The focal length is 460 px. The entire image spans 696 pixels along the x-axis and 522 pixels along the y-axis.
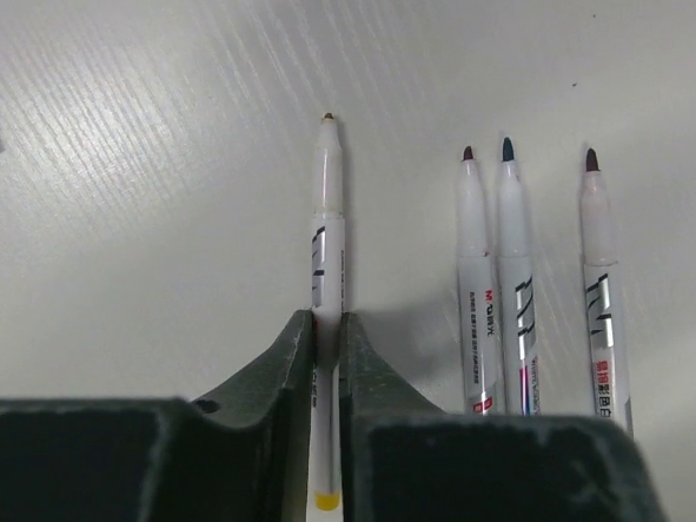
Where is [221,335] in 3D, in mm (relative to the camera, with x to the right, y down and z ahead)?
(-41, 24, 151)

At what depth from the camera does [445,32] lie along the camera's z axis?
13.6 centimetres

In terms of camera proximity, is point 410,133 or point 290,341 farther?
point 410,133

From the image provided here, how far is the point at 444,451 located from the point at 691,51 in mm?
163

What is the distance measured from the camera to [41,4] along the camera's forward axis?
132mm

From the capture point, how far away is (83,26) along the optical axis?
13.3 centimetres

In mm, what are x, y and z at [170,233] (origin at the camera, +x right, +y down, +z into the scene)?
(-56, -8, 145)

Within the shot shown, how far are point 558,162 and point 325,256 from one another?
79 mm

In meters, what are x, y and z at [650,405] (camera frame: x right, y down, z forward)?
(0.107, 0.051, 0.160)

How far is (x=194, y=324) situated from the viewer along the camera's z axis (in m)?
0.150

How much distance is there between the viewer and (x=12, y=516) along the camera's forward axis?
3.0 centimetres

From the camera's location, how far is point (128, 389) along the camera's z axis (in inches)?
6.04

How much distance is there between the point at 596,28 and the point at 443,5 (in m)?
0.047

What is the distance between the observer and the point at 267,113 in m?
0.139

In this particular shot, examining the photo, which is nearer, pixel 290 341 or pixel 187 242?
pixel 290 341

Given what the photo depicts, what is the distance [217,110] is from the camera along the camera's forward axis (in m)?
0.139

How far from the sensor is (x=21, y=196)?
14.1cm

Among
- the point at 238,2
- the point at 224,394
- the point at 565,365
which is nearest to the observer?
the point at 224,394

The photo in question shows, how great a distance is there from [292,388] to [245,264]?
0.069 metres

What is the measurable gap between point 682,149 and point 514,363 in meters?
0.086

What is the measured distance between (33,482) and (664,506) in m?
0.206

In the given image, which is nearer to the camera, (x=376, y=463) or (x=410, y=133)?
(x=376, y=463)

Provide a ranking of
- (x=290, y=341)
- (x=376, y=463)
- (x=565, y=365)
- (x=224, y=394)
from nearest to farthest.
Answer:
1. (x=376, y=463)
2. (x=224, y=394)
3. (x=290, y=341)
4. (x=565, y=365)
